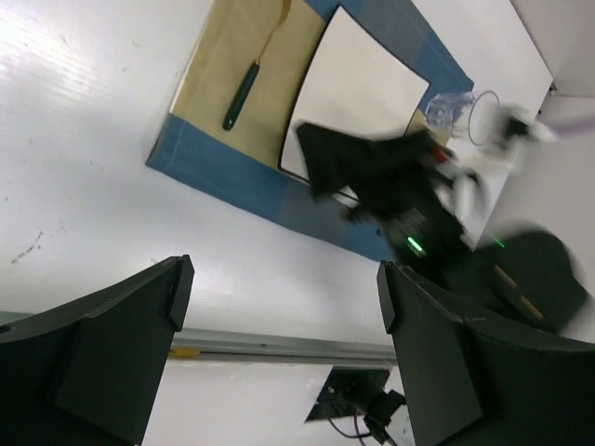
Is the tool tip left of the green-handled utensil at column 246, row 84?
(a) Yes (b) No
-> b
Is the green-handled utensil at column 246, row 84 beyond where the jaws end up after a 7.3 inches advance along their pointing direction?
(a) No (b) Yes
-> b
